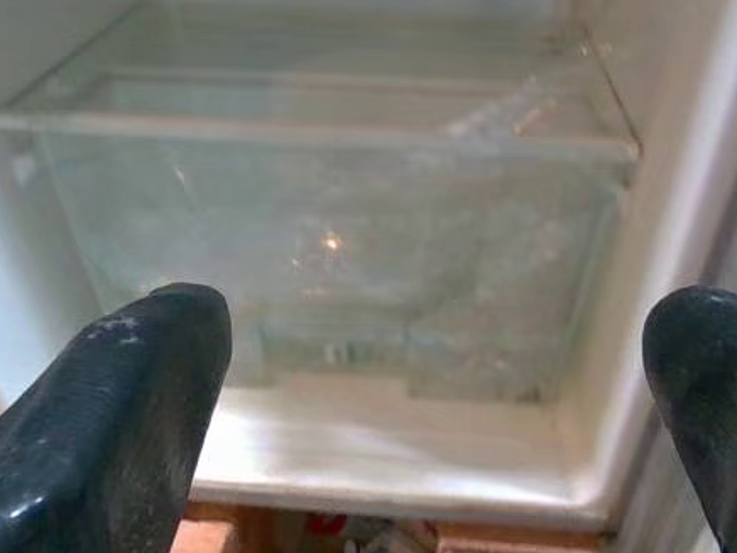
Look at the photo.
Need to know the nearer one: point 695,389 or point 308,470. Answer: point 695,389
